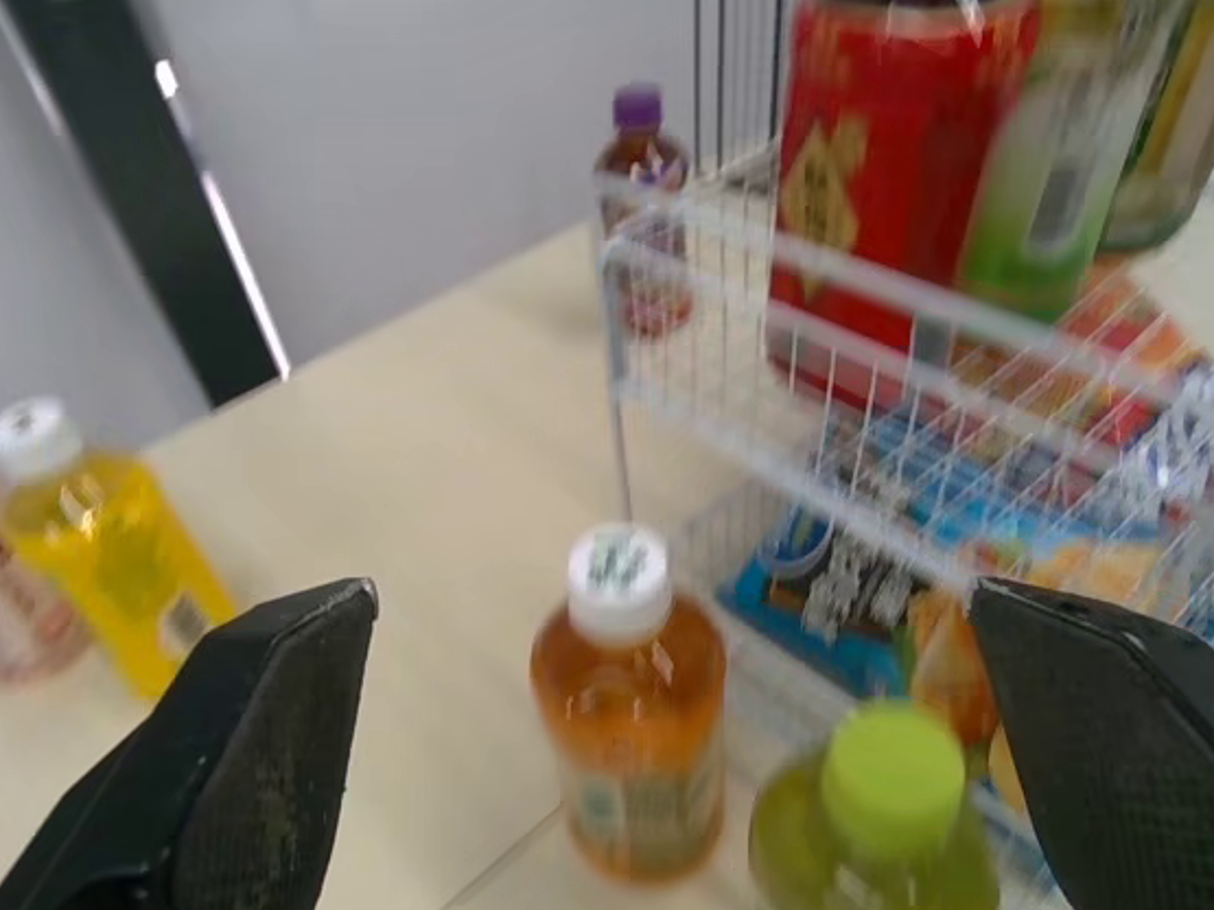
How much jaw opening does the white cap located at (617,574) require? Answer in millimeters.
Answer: 28 millimeters
